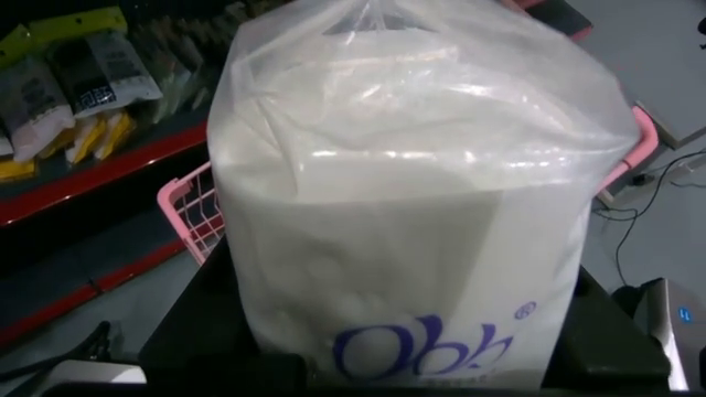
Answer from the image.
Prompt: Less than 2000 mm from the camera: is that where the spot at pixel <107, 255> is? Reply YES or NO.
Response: YES

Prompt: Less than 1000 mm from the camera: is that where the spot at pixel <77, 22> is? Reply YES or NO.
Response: YES

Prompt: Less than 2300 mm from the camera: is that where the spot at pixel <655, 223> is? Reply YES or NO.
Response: YES

